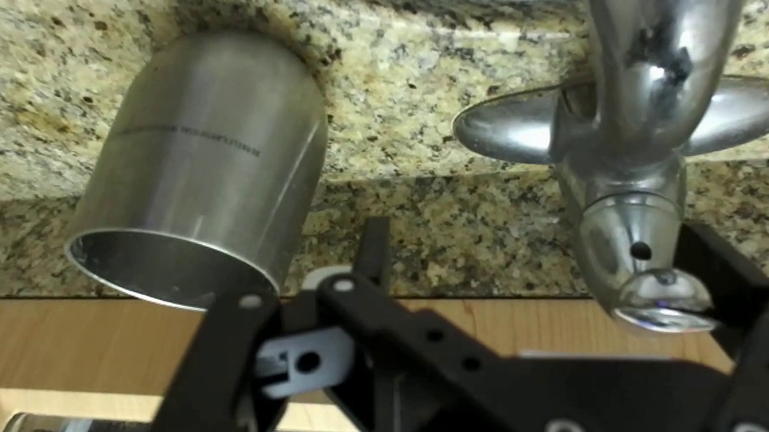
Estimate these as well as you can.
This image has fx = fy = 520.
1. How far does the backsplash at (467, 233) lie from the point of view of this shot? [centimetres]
29.3 cm from the camera.
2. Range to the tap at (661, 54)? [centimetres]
About 13.3 cm.
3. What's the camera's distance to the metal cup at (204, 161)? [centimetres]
It's 18.5 cm away.
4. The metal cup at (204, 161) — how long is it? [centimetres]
I'd put the metal cup at (204, 161) at 12.5 cm.
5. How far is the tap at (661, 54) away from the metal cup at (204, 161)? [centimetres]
15.0 cm
